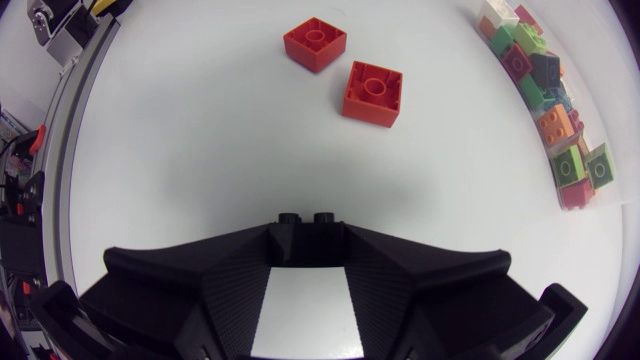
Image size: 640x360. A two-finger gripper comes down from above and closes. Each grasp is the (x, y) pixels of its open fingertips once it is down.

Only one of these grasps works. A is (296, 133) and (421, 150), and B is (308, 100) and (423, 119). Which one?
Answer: B

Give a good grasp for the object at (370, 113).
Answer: [[328, 90], [410, 112]]

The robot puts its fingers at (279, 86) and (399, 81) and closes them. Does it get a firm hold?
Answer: No

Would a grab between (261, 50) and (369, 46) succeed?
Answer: Yes

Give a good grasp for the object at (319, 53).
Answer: [[270, 64], [356, 40]]

